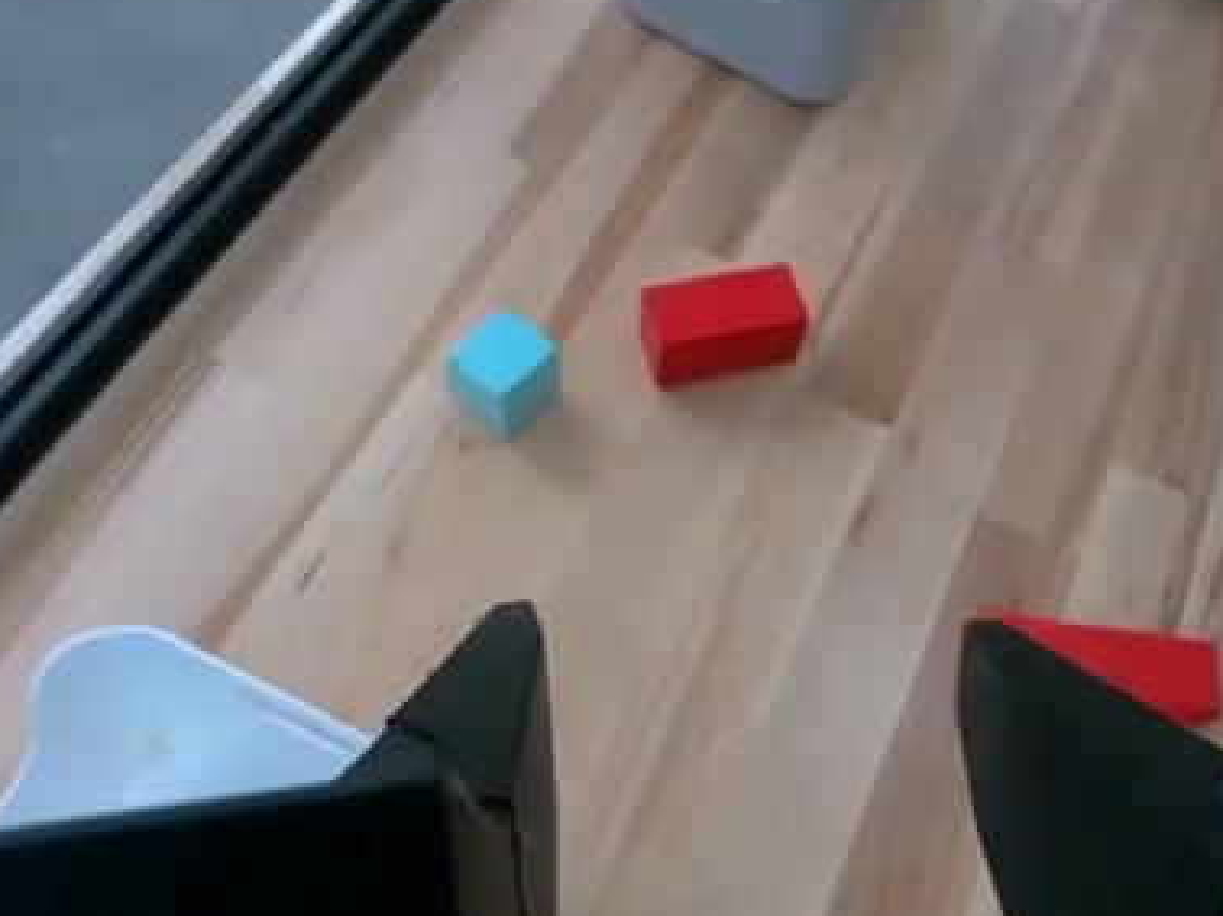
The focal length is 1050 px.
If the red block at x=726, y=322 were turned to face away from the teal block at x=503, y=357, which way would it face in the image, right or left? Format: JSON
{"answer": "right"}
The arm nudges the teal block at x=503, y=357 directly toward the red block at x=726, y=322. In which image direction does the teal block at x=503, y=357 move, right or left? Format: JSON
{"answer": "right"}
